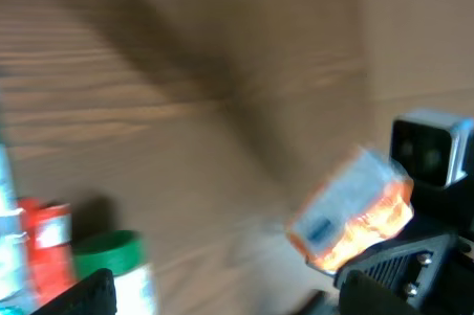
the green-lidded jar at 112,250 side relative to gripper (left/right) = left
tool tip to the green-lidded jar at 112,250 along axis = 16.2 centimetres
